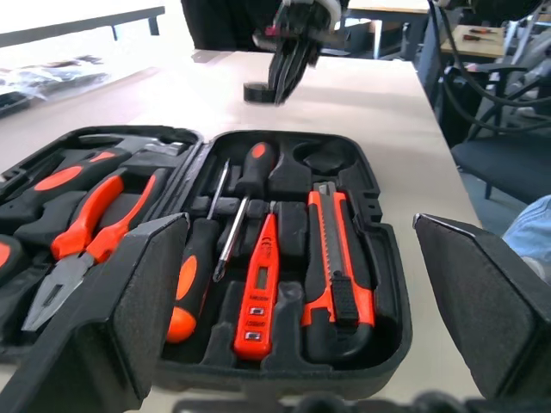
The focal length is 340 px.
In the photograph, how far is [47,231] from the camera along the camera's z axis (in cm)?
21.3

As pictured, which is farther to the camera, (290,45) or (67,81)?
(67,81)

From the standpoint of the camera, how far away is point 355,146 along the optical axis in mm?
309

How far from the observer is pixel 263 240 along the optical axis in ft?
0.71

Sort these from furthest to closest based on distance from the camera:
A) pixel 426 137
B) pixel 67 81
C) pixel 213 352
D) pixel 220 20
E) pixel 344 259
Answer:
1. pixel 220 20
2. pixel 67 81
3. pixel 426 137
4. pixel 344 259
5. pixel 213 352

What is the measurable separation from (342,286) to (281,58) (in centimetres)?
25.1

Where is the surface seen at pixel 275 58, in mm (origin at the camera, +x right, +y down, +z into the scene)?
(0, -153, 345)

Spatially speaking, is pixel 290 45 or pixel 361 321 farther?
pixel 290 45

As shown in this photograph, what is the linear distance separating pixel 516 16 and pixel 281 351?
0.38 m

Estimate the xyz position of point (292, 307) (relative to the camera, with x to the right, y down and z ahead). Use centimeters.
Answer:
(0.9, 5.0, 17.2)

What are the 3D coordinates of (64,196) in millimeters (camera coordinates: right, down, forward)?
(-153, -9, 244)

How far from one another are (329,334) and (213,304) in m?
0.07

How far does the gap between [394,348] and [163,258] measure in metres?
0.12

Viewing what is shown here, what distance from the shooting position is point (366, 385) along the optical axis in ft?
0.48

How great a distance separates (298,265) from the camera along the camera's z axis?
211mm

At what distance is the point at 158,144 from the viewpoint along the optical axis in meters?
0.32

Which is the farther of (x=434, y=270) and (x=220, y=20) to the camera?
(x=220, y=20)

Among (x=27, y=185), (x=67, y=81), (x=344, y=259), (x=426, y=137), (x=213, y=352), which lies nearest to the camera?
(x=213, y=352)

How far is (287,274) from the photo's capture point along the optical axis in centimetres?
20.8

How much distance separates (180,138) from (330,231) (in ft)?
0.64

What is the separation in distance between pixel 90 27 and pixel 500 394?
3.985 ft

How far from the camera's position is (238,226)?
22.2cm

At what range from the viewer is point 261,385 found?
5.53 inches
